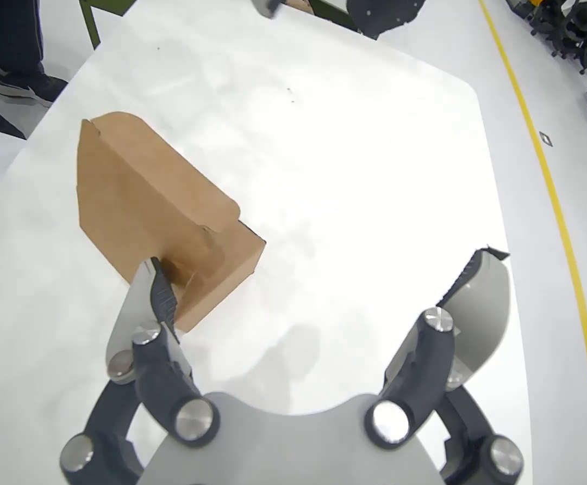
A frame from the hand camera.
Quick one: depth of the spot at (16, 304), in cm? A rough figure will do.
=> ~21 cm
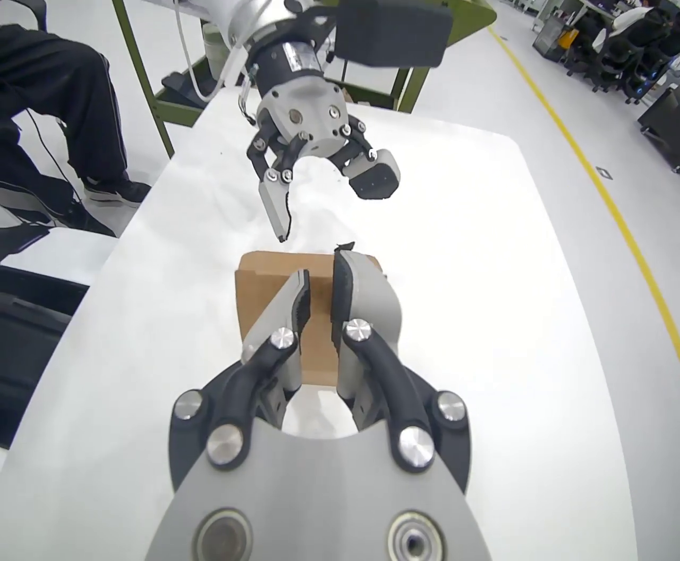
Quick one: depth of the spot at (471, 170), in cm? A rough figure will do.
=> ~43 cm
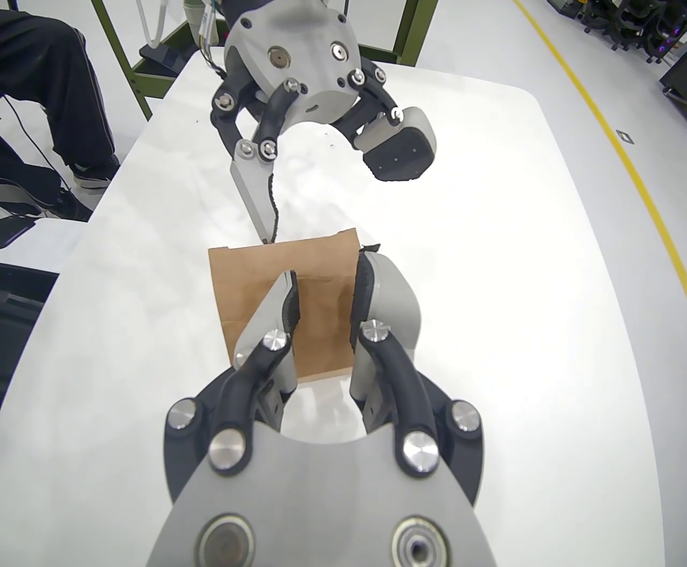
Quick one: depth of the spot at (128, 389), in cm? A rough figure will do.
=> ~21 cm
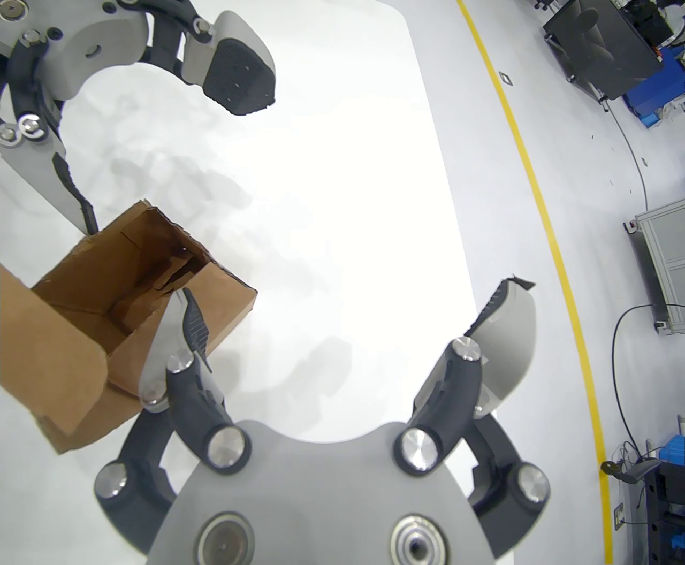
Quick one: depth of the spot at (352, 299), in cm? A rough figure will do.
=> ~27 cm
